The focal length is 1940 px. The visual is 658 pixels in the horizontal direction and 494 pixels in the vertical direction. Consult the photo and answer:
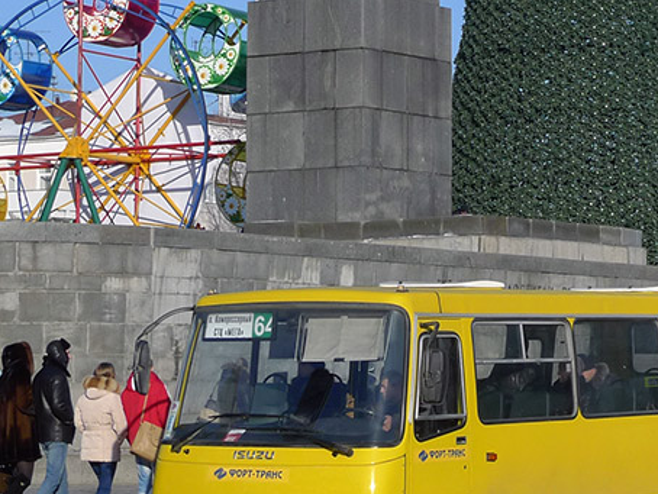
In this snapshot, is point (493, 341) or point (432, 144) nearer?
point (493, 341)

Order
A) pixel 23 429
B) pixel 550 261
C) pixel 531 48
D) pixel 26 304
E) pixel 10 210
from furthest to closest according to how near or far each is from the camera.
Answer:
pixel 10 210
pixel 531 48
pixel 550 261
pixel 26 304
pixel 23 429

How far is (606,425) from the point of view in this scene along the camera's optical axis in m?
14.6

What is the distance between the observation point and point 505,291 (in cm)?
1403

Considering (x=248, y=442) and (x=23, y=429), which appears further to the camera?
(x=23, y=429)

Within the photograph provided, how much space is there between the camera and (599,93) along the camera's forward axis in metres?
33.3

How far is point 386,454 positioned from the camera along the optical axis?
12709 mm

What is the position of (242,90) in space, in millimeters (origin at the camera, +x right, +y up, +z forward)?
(-1507, 2739, 34053)

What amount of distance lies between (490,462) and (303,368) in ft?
4.87

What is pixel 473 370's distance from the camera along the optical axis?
13.5 m

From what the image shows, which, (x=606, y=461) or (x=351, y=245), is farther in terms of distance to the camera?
(x=351, y=245)

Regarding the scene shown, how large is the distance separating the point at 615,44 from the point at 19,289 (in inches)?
604

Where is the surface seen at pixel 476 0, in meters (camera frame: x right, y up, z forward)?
(2.61, 4.39, 34.35)

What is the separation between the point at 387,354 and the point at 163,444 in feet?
6.00

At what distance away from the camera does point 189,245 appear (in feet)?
72.8

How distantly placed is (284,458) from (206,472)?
2.12 feet

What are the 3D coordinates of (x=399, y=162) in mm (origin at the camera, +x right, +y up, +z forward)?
(973, 1164, 26901)

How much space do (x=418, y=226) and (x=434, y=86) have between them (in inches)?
89.5

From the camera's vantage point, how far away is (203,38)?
110ft

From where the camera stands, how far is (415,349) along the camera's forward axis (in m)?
13.0

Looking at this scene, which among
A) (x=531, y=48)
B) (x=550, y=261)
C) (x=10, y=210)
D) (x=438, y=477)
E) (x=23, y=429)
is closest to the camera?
(x=438, y=477)

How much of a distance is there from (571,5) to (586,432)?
20.1 meters

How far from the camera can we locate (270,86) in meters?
27.3
